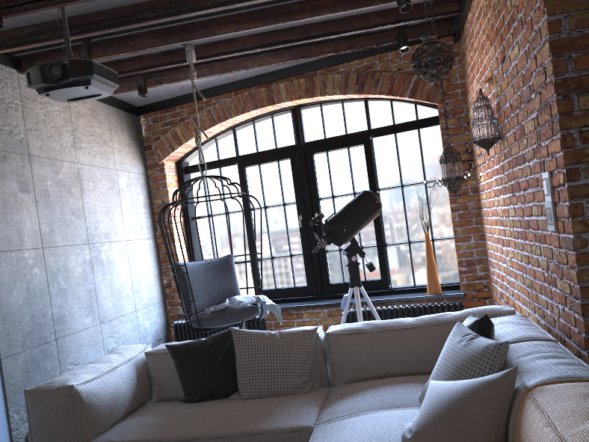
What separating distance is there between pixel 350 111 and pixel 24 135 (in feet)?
133

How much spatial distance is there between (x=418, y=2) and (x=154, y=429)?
3.46 m

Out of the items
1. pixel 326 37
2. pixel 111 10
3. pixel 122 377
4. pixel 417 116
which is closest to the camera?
pixel 122 377

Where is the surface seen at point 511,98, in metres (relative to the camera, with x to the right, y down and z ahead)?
(1.14, -0.64, 3.53)

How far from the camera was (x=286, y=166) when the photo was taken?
147 ft

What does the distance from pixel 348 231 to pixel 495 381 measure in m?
2.93

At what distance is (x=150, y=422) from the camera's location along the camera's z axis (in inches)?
126

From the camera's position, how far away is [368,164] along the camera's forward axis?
6194 mm

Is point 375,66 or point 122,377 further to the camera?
point 375,66

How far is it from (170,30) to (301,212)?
246 centimetres

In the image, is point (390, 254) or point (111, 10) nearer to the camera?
point (111, 10)

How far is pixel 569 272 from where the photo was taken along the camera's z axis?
272cm

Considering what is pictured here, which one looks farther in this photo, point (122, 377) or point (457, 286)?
point (457, 286)

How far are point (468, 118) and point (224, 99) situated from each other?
2.39 m

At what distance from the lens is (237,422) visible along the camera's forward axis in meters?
3.03

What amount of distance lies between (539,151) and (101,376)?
2.38 meters

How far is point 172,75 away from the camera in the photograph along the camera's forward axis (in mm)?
5683

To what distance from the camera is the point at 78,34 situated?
417 cm

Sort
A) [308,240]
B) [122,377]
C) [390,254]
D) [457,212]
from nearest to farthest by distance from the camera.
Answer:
[122,377] < [457,212] < [308,240] < [390,254]

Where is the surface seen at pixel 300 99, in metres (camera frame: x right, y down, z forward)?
(0.05, -1.11, 6.17)

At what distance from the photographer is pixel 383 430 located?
2.50 meters

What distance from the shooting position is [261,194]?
1768 inches

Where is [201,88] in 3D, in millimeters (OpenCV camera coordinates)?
(-915, -1298, 6573)
